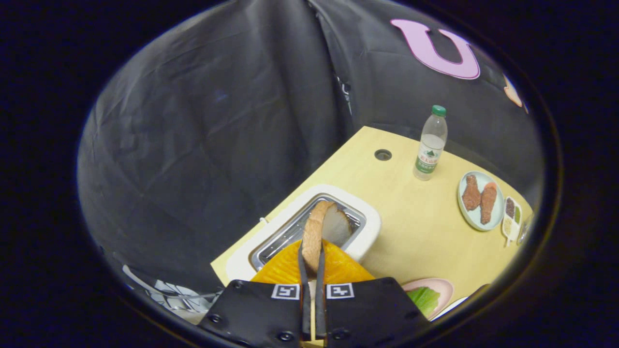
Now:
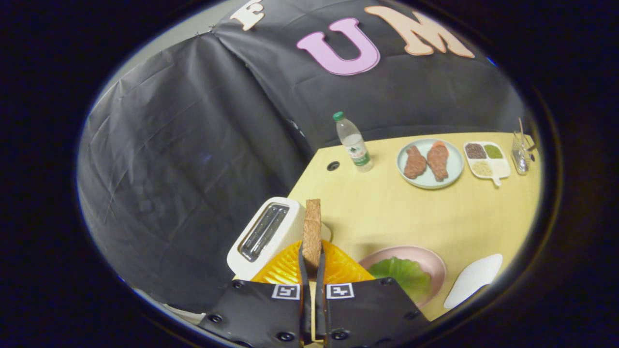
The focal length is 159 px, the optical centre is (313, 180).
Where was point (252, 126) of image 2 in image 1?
[298, 72]
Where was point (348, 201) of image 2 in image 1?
[396, 207]
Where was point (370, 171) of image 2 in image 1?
[427, 182]
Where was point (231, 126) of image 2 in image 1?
[273, 64]
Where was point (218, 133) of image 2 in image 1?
[253, 68]
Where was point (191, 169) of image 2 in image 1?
[200, 104]
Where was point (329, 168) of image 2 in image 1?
[376, 155]
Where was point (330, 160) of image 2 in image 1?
[379, 145]
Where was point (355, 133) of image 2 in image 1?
[440, 136]
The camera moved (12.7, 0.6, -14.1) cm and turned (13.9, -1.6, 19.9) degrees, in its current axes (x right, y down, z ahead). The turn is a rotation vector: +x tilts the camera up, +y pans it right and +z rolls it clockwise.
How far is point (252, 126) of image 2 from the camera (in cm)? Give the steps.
Same point in image 1: (298, 72)
Lens distortion: too large to triangulate
Depth: about 69.1 cm
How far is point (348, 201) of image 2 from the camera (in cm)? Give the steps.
Same point in image 1: (396, 207)
Lens distortion: too large to triangulate
Depth: about 44.2 cm
